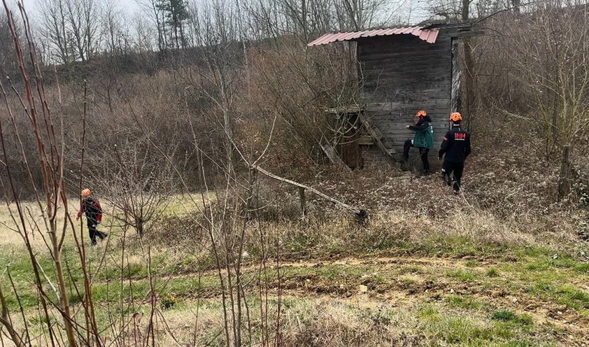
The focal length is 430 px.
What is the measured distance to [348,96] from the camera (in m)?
13.7

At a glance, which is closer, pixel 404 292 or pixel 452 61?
pixel 404 292

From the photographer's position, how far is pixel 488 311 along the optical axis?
17.5 feet

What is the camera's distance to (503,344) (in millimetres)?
4508

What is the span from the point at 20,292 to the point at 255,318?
21.1 feet

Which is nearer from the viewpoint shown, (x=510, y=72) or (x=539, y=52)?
(x=539, y=52)

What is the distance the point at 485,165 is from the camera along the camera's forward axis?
41.8 feet

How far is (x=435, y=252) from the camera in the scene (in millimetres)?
7574

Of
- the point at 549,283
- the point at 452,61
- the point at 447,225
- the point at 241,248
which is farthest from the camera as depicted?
the point at 452,61

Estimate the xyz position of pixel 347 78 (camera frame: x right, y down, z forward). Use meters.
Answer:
(1.72, -3.09, 13.92)

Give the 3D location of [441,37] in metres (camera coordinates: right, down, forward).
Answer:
(4.39, -4.07, 12.82)

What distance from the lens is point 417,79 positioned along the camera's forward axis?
13453 mm

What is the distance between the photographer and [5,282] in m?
9.25

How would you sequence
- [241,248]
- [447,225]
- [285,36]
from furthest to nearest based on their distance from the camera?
1. [285,36]
2. [447,225]
3. [241,248]

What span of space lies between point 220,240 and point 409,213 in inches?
280

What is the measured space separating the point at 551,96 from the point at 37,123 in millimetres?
14120

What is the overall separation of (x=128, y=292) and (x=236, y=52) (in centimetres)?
1245

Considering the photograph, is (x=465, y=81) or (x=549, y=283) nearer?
(x=549, y=283)

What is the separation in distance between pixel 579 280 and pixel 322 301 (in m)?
3.56

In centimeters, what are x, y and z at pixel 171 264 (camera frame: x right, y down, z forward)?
(-266, 196, 928)

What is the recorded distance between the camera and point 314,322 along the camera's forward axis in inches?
190

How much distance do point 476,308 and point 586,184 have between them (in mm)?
5166

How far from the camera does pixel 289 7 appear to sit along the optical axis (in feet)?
68.0
